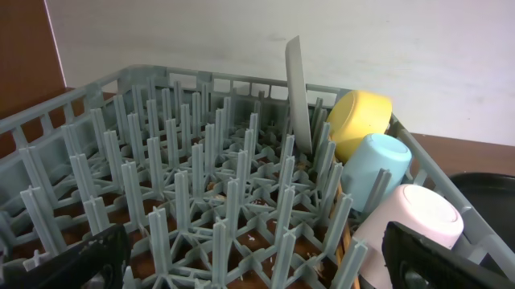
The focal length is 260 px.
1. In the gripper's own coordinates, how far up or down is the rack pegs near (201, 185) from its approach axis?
down by 4.5 inches
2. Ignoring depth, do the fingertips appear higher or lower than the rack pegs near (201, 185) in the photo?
lower
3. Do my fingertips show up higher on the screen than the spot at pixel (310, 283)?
yes
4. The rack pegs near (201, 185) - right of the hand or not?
no
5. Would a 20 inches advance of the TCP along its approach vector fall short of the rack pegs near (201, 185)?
no
